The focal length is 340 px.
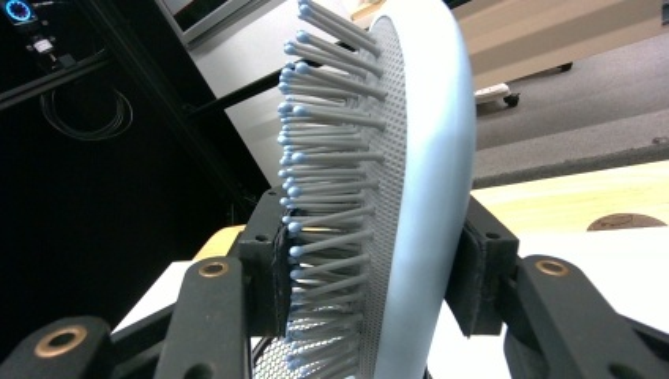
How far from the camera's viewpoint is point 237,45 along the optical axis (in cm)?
141.4

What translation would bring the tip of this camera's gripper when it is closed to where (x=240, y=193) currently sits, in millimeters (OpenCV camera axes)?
(-419, 13, 1403)

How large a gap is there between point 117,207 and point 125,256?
0.618ft

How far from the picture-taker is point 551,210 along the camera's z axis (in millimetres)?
304

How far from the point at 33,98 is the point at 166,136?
42.9cm

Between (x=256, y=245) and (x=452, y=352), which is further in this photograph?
(x=452, y=352)

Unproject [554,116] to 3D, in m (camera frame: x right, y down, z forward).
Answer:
(0.924, -0.305, 1.423)

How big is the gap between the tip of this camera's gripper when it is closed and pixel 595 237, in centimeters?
22.2

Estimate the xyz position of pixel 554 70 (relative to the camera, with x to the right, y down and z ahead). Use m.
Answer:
(1.111, -0.597, 1.710)

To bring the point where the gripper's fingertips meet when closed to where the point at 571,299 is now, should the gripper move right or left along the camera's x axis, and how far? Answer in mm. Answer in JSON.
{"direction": "right", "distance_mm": 34}

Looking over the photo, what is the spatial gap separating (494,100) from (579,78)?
369mm

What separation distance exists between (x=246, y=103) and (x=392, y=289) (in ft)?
5.288

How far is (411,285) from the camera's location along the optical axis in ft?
0.244

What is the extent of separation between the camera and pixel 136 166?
4.402 ft

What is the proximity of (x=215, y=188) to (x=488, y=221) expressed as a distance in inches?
60.62

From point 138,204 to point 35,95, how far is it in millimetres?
478

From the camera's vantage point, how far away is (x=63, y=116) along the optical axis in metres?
1.179

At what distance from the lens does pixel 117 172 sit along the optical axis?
129.3cm

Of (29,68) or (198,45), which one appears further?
(198,45)

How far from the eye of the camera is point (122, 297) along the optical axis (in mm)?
1277

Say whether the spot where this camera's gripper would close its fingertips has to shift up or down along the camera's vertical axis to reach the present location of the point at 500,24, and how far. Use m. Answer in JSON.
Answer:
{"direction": "up", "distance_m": 0.523}

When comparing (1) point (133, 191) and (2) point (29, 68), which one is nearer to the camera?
(2) point (29, 68)

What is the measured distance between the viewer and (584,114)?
133.9 centimetres

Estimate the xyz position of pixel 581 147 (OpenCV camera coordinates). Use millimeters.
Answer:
(878, -147, 1205)

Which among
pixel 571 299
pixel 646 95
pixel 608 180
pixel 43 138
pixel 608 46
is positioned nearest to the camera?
pixel 571 299

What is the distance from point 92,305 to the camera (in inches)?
47.22

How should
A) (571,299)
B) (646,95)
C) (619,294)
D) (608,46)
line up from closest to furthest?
(571,299) < (619,294) < (608,46) < (646,95)
